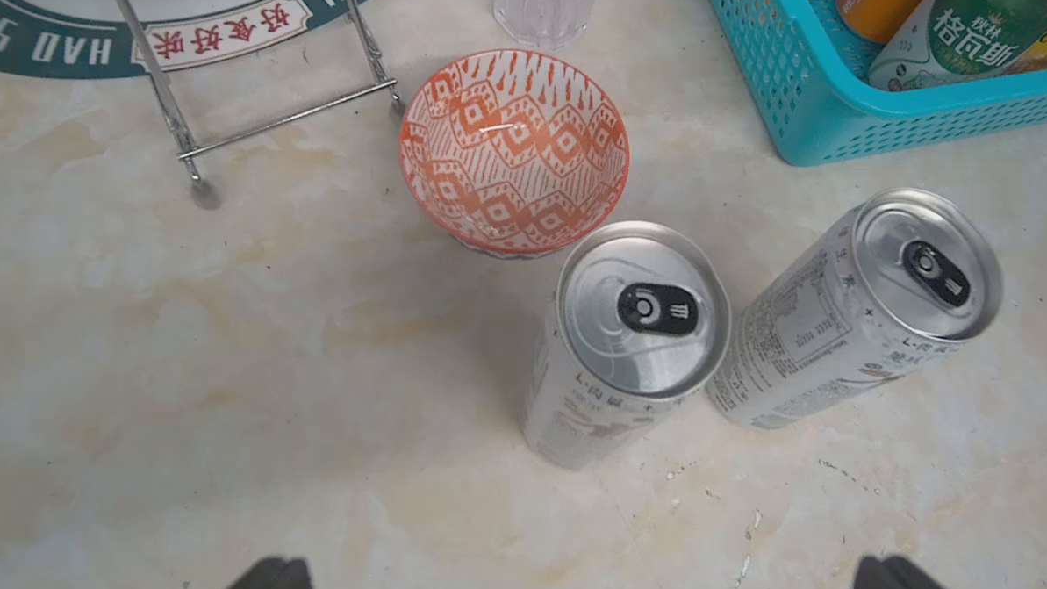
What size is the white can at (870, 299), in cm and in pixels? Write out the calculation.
True size ≈ 14.2 cm
Opposite edges: (711, 399), (978, 233)
Size in the image = √((978 - 711)² + (399 - 233)²) = 314 px
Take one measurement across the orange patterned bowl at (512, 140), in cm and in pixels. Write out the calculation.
True size ≈ 10.9 cm
Opposite edges: (441, 225), (588, 77)
Size in the image = √((588 - 441)² + (225 - 77)²) = 209 px
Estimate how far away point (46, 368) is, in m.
0.27
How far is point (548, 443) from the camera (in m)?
0.25
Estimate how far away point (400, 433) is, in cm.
28.2
